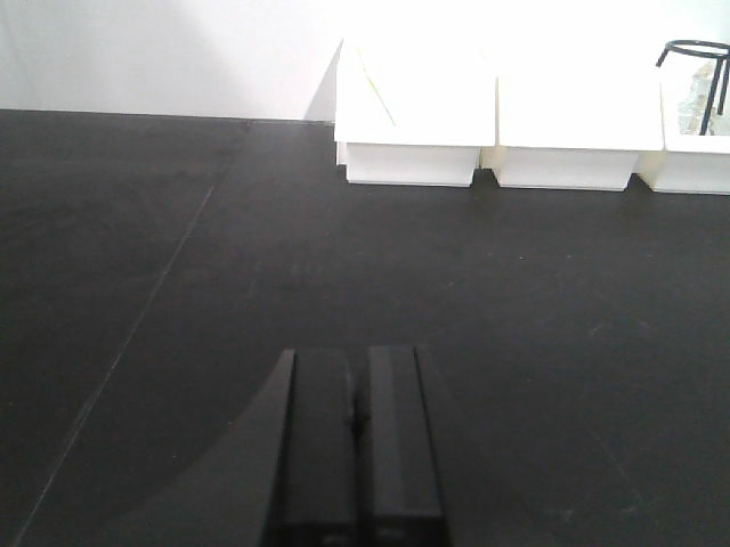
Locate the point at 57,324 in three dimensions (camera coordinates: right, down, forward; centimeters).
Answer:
(-19.5, 5.0, 37.0)

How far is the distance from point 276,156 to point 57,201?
22.5 centimetres

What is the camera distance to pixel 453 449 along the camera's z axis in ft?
0.276

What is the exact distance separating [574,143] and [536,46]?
0.231m

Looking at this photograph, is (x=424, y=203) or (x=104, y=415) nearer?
(x=104, y=415)

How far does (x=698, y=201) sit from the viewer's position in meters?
0.566

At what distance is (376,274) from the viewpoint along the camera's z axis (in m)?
0.433

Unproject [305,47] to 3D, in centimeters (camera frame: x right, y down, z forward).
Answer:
(-6.4, -25.3, 71.5)

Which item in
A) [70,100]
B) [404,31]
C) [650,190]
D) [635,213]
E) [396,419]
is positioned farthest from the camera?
[70,100]

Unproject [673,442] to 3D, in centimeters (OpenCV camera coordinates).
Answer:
(17.1, 10.6, 30.8)

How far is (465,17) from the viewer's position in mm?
693

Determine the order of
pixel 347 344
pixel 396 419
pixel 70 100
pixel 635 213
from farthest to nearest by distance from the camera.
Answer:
pixel 70 100 → pixel 635 213 → pixel 347 344 → pixel 396 419

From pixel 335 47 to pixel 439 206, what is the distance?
0.975 feet

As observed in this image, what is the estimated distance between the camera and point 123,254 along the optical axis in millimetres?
447

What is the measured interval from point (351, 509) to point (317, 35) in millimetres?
702

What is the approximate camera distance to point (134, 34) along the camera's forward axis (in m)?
0.710

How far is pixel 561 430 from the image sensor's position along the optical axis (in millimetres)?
311

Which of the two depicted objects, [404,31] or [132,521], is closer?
[132,521]

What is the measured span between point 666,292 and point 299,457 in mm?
424

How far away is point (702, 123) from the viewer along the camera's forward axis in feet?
1.957

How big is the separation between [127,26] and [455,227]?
19.53 inches

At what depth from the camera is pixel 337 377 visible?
0.336ft

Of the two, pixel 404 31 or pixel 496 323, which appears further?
pixel 404 31
